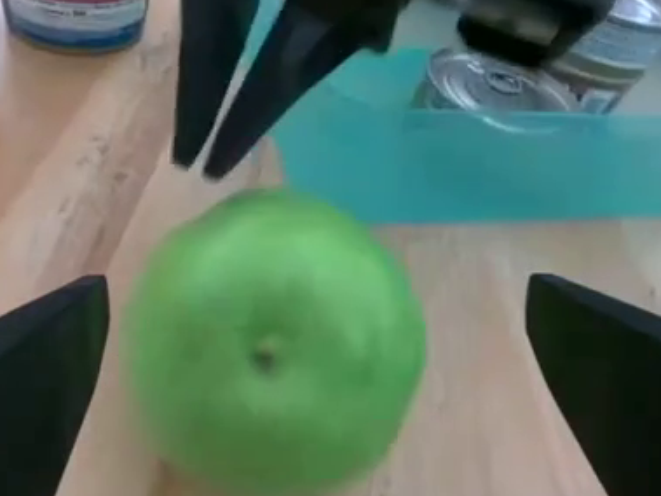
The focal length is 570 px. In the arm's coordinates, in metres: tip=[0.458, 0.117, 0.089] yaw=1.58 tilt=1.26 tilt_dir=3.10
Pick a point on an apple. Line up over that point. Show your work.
Apple: at (272, 343)
Going straight down, the gripper lands at: (299, 351)
Gap right in the picture ≈ -0.006 m
Gap up in the picture ≈ 0.002 m
Picture right, in the arm's axes = (cos(yaw), sin(yaw)) = (cos(1.58), sin(1.58)) = (-0.009, 1.000)
Picture up, in the arm's axes = (-sin(yaw), cos(yaw)) = (-1.000, -0.009)
Move = gap right · picture right + gap up · picture up = -0.006 · (-0.009, 1.000) + 0.002 · (-1.000, -0.009) = (-0.002, -0.006) m
Goal = tip + move = (0.458, 0.117) + (-0.002, -0.006) = (0.456, 0.111) m
Distance to move = √((-0.002)² + (-0.006)²) = 0.006 m
Lined up before the move (within 0.02 m)? 0.006 < 0.02, so yes
